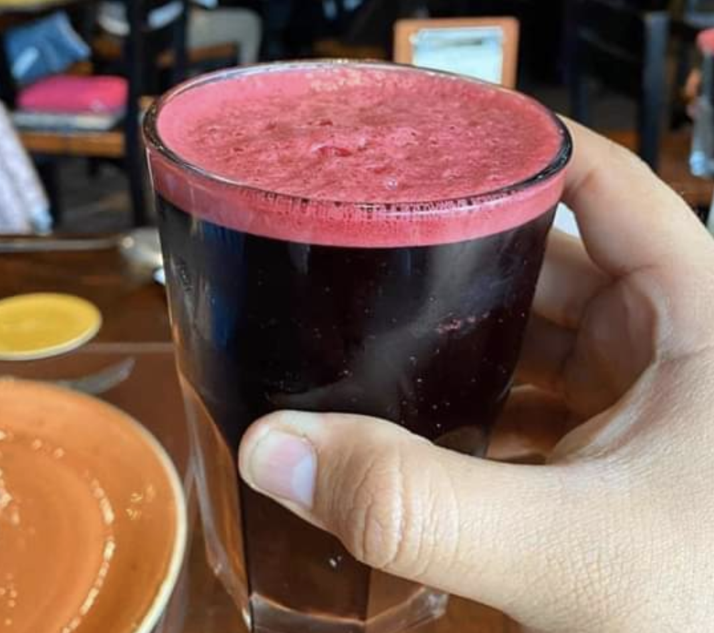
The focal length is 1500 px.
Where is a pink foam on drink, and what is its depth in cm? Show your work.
Location: (358, 153)
Edges: (149, 147), (563, 162)
Apparent span = √((563 - 149)² + (162 - 147)²) = 414 px
Real span ≈ 8.8 cm
Depth = focal length × real span / apparent span = 1500 × 8.8 / 414 = 31.9 cm
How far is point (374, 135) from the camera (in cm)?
32.4
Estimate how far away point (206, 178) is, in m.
0.30
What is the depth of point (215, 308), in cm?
32.1
